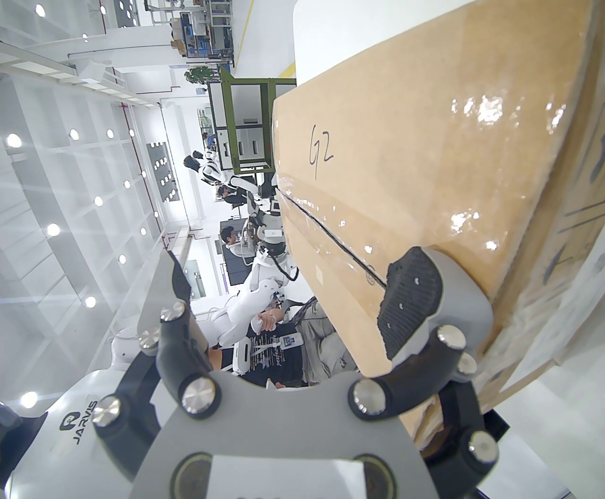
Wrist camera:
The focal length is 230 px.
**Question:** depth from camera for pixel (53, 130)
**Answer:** Roughly 384.6 cm

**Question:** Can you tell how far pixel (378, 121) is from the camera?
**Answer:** Roughly 10.8 cm

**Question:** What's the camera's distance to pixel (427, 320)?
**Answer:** Roughly 7.0 cm

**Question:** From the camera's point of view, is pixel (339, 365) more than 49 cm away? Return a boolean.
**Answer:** True

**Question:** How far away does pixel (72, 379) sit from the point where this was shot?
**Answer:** Roughly 354.4 cm

